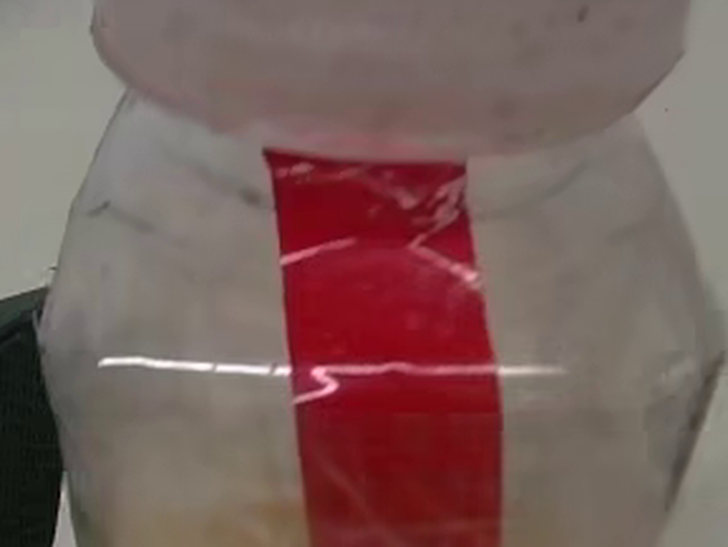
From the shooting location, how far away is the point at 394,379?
69 mm

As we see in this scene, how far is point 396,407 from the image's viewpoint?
68 mm

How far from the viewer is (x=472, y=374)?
71 millimetres

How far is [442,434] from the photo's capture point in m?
0.070

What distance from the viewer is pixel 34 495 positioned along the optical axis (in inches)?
3.16

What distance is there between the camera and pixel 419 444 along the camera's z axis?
0.069 metres

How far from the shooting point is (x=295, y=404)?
0.069 meters

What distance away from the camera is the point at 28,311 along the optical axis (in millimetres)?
83
